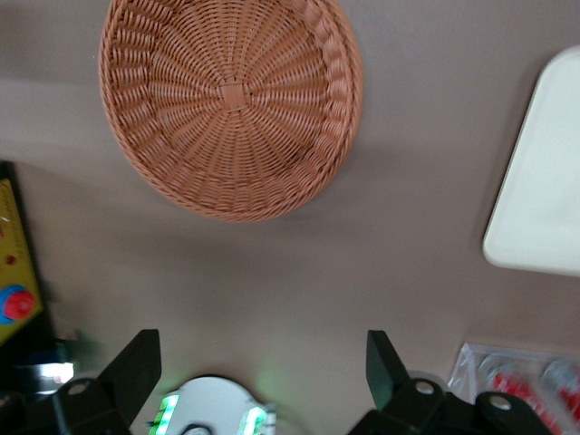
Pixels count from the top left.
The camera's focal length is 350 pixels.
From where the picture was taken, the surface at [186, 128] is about 444 mm away.
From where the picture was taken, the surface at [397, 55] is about 400 mm away.
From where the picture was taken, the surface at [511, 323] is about 528 mm away.
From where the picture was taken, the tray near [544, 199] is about 447 mm away.
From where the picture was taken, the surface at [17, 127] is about 481 mm away.
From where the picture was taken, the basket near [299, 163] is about 444 mm away.
